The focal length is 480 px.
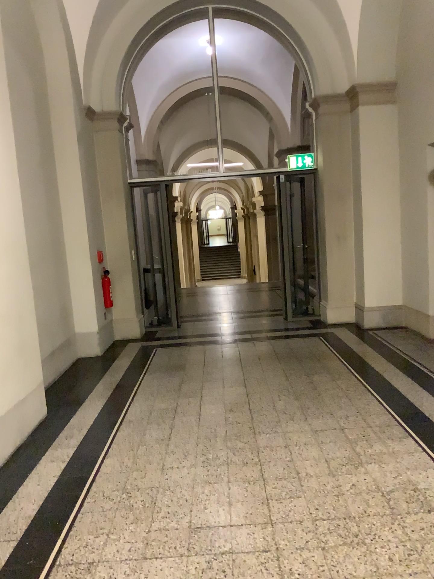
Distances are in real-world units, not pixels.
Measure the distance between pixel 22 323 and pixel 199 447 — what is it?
160cm

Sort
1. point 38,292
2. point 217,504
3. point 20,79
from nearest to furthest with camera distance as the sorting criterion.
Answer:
point 217,504 → point 20,79 → point 38,292

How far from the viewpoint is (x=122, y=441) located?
3.37 meters

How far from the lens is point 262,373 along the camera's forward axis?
467cm

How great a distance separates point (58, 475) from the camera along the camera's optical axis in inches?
117

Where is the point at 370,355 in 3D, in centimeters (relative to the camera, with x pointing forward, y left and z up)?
(494, -159, -74)

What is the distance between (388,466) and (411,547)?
71 centimetres

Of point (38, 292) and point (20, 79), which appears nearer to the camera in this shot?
point (20, 79)

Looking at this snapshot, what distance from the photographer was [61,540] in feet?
7.59

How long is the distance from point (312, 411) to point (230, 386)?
92cm

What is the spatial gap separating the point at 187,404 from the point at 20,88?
2.95 m

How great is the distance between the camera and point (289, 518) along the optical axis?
93.7 inches

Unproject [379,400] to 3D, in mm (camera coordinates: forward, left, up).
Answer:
(3727, -1268, -907)

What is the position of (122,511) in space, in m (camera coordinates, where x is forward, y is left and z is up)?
(2.53, 0.49, -1.20)

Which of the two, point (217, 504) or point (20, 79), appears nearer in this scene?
point (217, 504)

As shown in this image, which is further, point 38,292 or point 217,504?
point 38,292

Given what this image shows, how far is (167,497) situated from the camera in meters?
2.63

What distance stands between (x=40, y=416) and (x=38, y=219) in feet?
6.72

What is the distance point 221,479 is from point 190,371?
2122mm

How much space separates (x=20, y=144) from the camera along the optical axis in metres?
3.83

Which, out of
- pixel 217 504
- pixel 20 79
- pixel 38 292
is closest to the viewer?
pixel 217 504

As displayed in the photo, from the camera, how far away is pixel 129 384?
4.59 metres

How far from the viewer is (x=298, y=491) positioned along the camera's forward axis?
2615 mm
